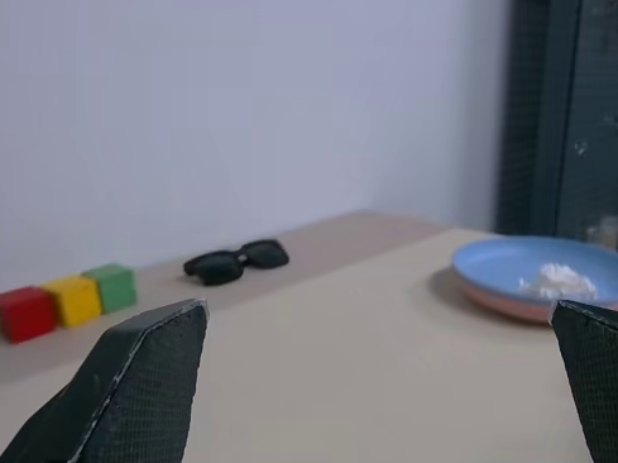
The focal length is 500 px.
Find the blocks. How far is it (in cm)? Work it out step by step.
Pixel: (65, 300)
Edge pixels: (66, 278), (84, 322)
Apparent span = √((84 − 66)² + (322 − 278)²) = 48 px
True span ≈ 5.0 cm
Depth = focal length × true span / apparent span = 500 × 5.0 / 48 = 52.1 cm
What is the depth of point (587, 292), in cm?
49.3
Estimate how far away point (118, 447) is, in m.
0.064
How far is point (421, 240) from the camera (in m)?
0.742
